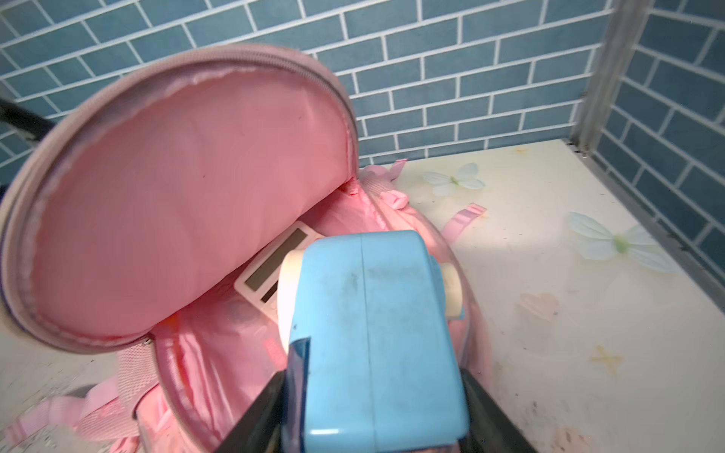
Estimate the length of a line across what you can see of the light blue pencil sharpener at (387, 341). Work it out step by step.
Actual size ~ 5.6 cm
Opposite edges: (288, 348), (450, 338)
Size in pixels = sqrt((450 - 288)**2 + (348 - 338)**2) = 162 px
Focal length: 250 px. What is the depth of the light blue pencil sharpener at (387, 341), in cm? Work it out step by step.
Depth = focal length * actual size / size in pixels = 250 * 5.6 / 162 = 8.6 cm
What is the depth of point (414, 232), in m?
0.117
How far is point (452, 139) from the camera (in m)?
0.541
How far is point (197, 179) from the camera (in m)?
0.181
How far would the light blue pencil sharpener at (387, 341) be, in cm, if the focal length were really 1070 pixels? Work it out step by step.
Depth = focal length * actual size / size in pixels = 1070 * 5.6 / 162 = 37.0 cm
